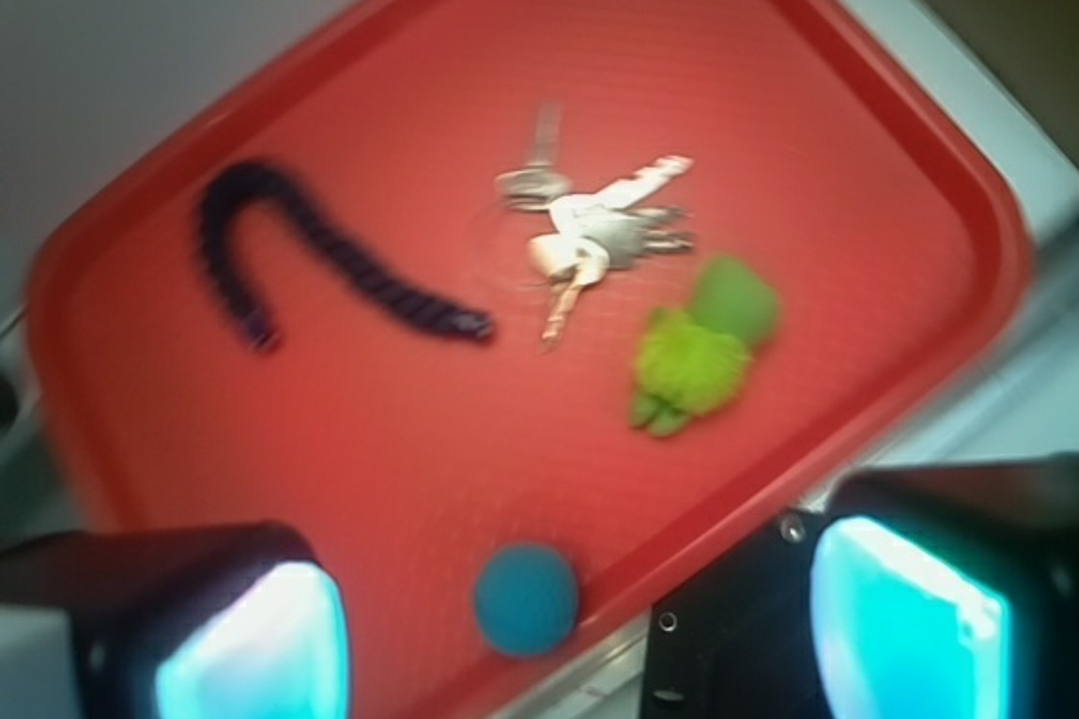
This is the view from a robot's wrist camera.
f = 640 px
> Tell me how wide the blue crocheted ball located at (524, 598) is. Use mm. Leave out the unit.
40
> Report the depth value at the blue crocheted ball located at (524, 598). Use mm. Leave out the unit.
235
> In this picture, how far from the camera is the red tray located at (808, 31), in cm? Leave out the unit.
28.6
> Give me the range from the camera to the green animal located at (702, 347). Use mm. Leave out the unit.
253
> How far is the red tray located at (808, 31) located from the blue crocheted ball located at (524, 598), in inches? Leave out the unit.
10.7
